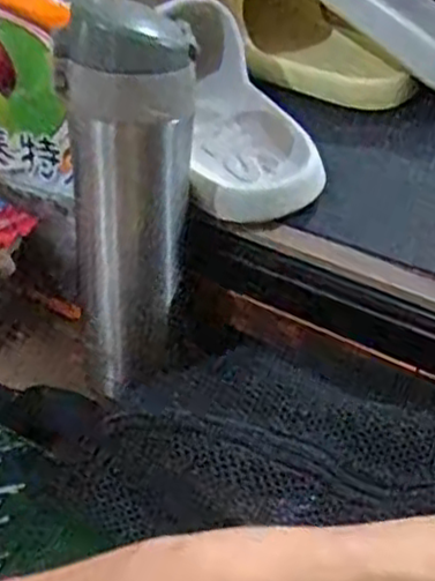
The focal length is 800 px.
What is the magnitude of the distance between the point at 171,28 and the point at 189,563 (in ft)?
0.898

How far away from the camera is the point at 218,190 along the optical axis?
18.17 inches

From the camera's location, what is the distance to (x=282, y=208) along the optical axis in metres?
0.457

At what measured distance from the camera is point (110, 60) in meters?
0.395

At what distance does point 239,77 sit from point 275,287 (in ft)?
0.510

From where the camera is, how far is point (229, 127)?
1.699 ft

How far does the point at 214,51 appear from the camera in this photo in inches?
21.86

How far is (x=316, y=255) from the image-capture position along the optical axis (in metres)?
0.454

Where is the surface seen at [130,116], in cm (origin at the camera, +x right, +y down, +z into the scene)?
(-4.2, -8.5, 40.8)

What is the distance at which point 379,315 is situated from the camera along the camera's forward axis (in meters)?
0.445

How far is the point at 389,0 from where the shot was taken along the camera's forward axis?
0.592 metres

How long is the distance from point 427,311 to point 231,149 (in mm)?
163

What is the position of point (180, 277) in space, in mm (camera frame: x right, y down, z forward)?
(-22, -7, 498)

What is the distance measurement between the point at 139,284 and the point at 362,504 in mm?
185

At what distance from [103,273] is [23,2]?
155 mm

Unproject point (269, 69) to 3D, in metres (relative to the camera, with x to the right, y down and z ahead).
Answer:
(0.039, -0.161, 0.596)

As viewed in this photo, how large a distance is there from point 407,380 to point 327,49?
28.0 cm

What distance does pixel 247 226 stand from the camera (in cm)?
46.7
